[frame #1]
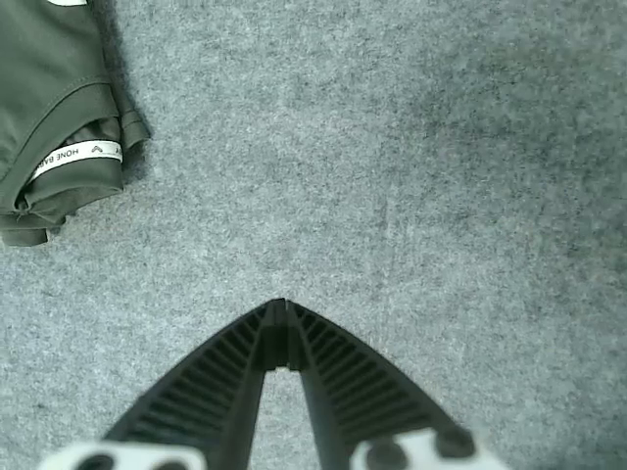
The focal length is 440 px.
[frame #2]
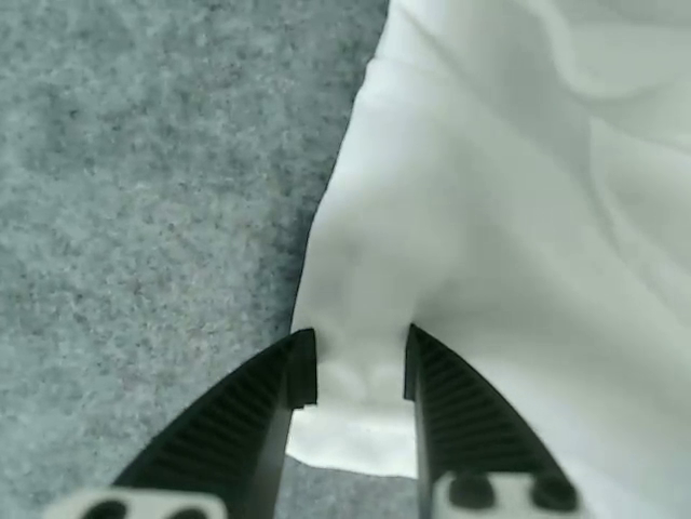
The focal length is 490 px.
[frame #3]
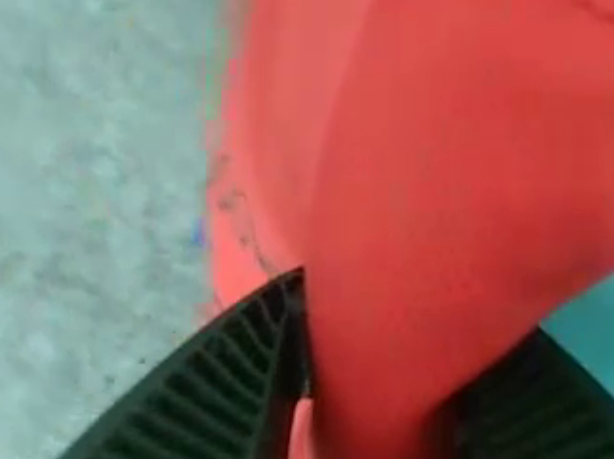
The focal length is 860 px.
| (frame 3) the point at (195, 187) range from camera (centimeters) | 25.3 |
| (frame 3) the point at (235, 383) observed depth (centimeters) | 10.6 |
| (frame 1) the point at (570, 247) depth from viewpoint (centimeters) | 23.7 |
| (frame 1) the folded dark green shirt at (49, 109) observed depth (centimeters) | 24.6 |
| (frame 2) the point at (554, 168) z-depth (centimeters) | 11.1 |
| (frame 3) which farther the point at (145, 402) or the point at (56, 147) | point at (56, 147) |
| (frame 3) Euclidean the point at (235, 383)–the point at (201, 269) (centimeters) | 15.4 |
